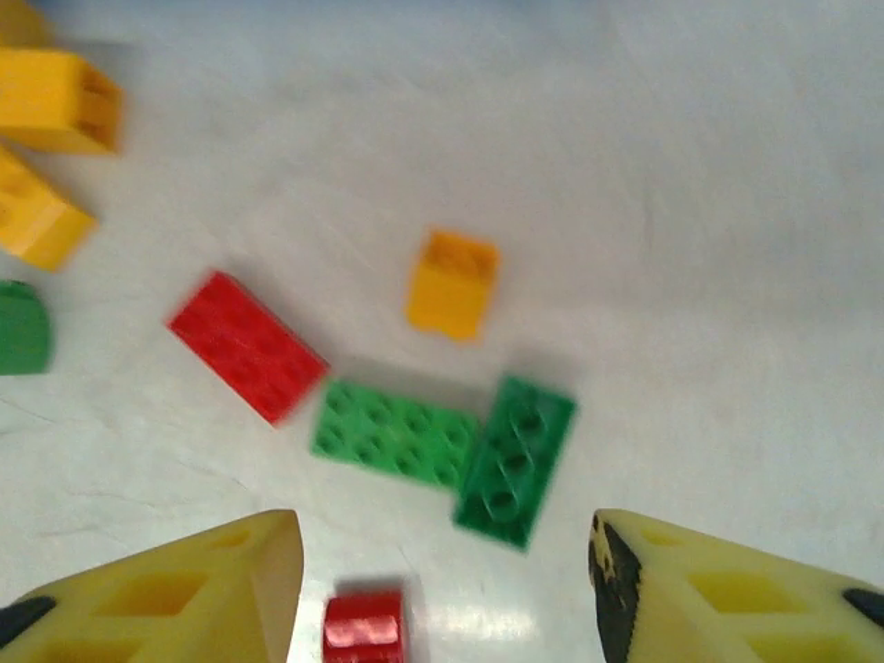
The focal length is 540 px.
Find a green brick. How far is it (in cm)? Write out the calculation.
Pixel: (520, 442)
Endpoints: (486, 535), (540, 387)
Size in the image = √((540 − 486)² + (535 − 387)²) = 158 px
Physical size ≈ 6.2 cm
Depth = focal length × physical size ÷ size in the image = 540 × 6.2 ÷ 158 = 21.2 cm
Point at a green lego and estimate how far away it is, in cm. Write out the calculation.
Pixel: (25, 332)
Endpoints: (26, 285), (26, 373)
Size in the image = 373 − 285 = 88 px
Physical size ≈ 3.8 cm
Depth = focal length × physical size ÷ size in the image = 540 × 3.8 ÷ 88 = 23.3 cm
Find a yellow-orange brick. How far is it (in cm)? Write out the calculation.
Pixel: (60, 104)
Endpoints: (56, 150), (63, 51)
Size in the image = √((63 − 56)² + (150 − 51)²) = 99 px
Physical size ≈ 4.2 cm
Depth = focal length × physical size ÷ size in the image = 540 × 4.2 ÷ 99 = 22.9 cm
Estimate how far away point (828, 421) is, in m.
0.233
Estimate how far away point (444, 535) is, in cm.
23.5
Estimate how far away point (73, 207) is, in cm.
23.3
